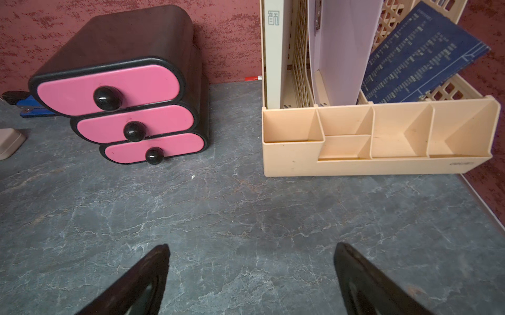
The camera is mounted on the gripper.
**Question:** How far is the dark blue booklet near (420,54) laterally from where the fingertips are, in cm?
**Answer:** right 24.8 centimeters

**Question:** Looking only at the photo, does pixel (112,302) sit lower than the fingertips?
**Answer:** yes

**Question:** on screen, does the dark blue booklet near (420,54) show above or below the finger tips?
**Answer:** above

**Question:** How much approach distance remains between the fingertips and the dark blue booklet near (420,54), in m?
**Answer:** 0.230 meters

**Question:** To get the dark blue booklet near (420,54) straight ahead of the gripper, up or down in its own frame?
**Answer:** up

